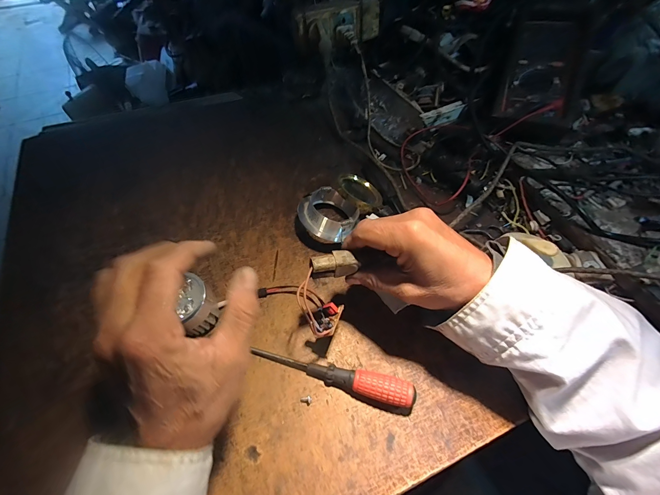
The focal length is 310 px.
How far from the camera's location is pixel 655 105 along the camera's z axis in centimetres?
51.9

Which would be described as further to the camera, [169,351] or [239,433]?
[239,433]

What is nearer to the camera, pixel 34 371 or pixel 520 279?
pixel 520 279

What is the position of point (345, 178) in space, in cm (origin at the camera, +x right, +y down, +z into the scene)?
(2.1, -9.4, 41.7)

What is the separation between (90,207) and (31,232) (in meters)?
0.064

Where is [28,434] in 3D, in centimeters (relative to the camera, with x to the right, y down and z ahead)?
(-25.0, 15.5, 25.5)

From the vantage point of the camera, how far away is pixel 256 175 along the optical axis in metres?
0.445

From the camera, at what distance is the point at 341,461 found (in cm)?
26.4

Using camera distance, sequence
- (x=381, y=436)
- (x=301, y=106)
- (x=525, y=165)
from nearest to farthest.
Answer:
(x=381, y=436)
(x=525, y=165)
(x=301, y=106)

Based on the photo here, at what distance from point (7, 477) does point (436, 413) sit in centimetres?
35.4

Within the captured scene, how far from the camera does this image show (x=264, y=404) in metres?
0.284

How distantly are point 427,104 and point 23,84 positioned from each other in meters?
2.642

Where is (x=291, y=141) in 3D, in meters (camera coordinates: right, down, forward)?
(-0.062, -0.169, 0.490)

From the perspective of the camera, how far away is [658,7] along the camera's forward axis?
19.45 inches

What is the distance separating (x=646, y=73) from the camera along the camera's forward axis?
1.716 feet

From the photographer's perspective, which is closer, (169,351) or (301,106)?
(169,351)

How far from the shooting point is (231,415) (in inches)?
10.91

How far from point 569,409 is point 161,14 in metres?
1.970

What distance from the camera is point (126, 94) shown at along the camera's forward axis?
1.611 meters

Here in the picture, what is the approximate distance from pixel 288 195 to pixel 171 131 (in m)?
0.226

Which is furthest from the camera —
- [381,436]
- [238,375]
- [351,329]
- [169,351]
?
[351,329]

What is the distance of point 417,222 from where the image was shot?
23.7cm

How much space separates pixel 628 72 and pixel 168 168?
769 millimetres
